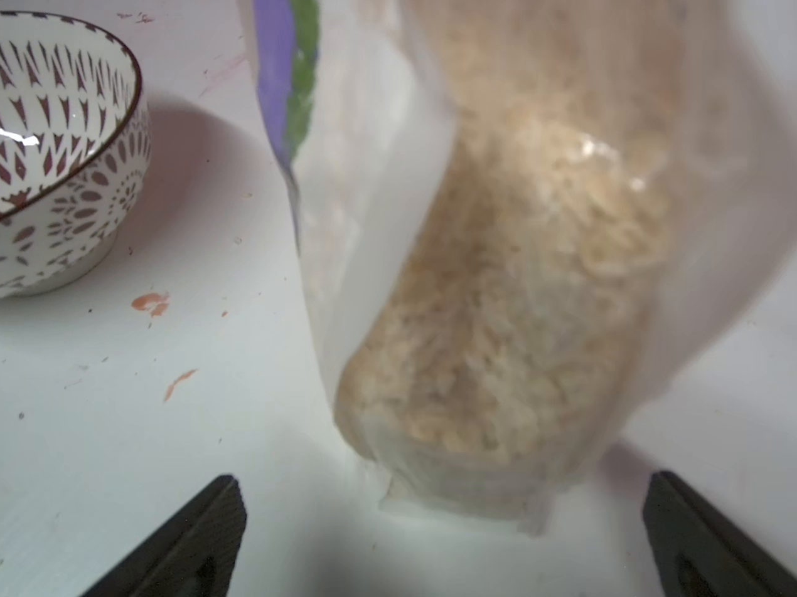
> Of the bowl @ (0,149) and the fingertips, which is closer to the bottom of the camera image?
The fingertips are nearer the bottom of the camera image than the bowl @ (0,149).
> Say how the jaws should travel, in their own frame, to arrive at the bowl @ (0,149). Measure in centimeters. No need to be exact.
It's 19 cm to the left, 5 cm up and 11 cm forward in the gripper's frame.
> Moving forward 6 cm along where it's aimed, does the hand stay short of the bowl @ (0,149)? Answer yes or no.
yes
